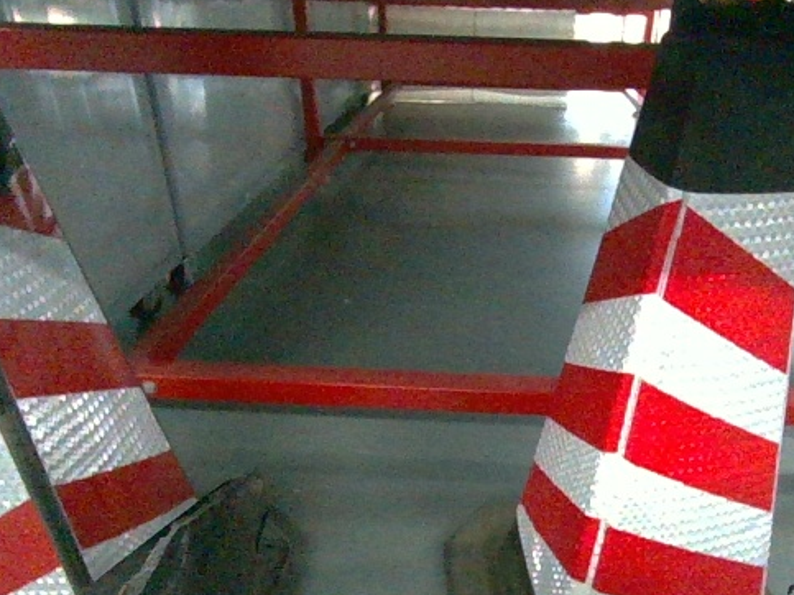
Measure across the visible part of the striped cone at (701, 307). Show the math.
Actual size ≈ 15.6 cm
Edge pixels: (587, 294), (792, 318)
Size in pixels = √((792 − 587)² + (318 − 294)²) = 206 px
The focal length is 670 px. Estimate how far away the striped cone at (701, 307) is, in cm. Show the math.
Depth = focal length × actual size / size in pixels = 670 × 15.6 / 206 = 50.7 cm
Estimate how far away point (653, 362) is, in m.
0.479
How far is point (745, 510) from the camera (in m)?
0.552
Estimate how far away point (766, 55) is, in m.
0.408
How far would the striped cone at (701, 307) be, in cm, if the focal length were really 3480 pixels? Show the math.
Depth = focal length × actual size / size in pixels = 3480 × 15.6 / 206 = 263.5 cm
